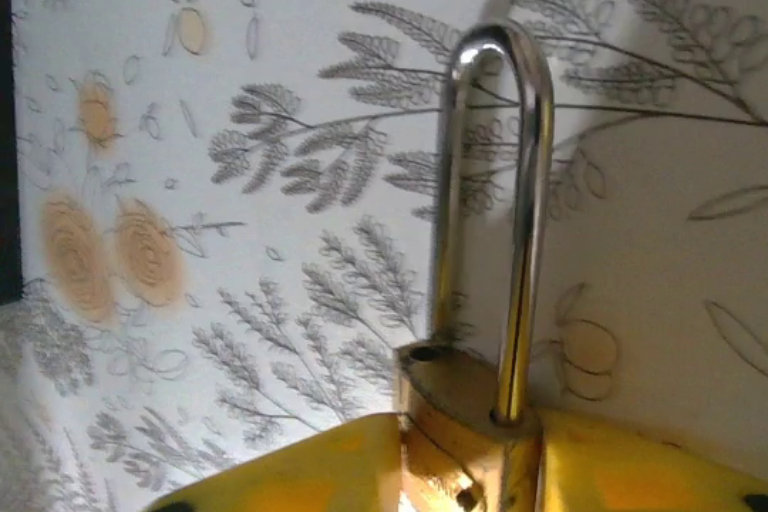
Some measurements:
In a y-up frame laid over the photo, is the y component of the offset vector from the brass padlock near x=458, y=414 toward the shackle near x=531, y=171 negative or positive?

Positive

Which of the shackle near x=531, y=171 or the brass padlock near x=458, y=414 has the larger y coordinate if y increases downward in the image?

The brass padlock

